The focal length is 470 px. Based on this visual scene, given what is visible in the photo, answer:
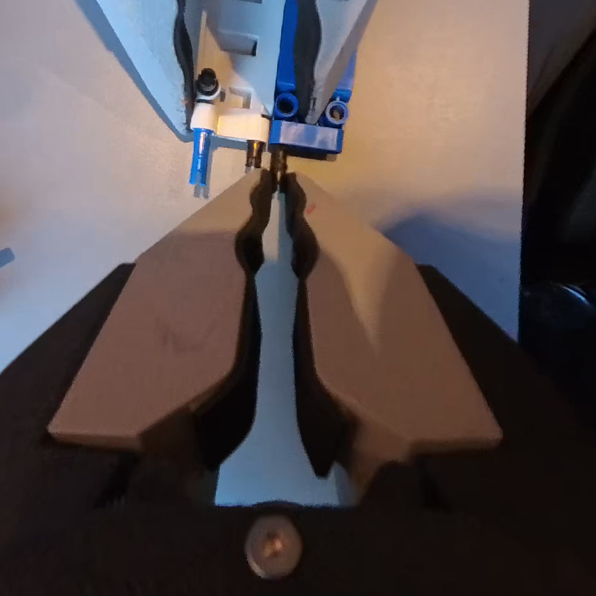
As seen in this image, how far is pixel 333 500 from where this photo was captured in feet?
0.591

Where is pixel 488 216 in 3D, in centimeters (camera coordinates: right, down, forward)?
(6.7, -3.1, 16.6)

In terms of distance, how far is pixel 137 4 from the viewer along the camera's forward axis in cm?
9.4

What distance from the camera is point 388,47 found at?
0.146m

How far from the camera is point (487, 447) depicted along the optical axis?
0.069m

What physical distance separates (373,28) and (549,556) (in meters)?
0.146

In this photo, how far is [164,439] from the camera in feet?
0.224

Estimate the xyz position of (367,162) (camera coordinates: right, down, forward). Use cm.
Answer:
(2.4, -4.7, 15.4)

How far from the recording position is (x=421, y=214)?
0.161 metres

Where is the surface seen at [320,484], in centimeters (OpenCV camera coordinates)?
(0.7, 6.3, 17.8)

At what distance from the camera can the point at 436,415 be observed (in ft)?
0.235

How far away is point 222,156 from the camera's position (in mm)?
146

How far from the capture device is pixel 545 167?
21.5cm
